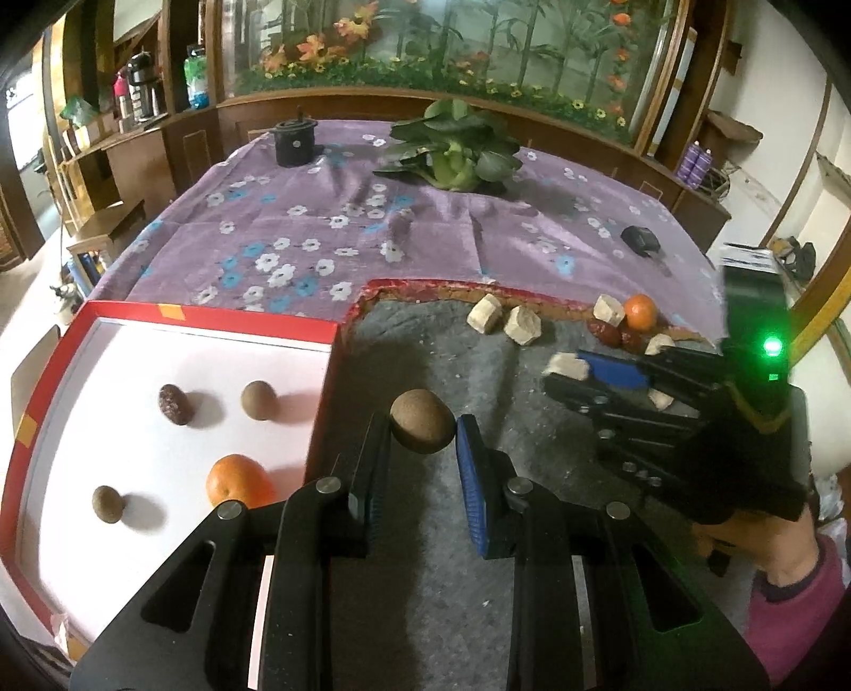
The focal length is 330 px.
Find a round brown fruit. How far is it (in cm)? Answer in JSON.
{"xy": [420, 418], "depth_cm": 11.4}
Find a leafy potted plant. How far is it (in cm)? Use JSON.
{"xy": [459, 147], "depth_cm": 32.7}
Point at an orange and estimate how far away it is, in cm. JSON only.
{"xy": [234, 476], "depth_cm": 12.2}
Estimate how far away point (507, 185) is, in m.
0.42
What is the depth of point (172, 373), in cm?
17.8
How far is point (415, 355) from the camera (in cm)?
21.5
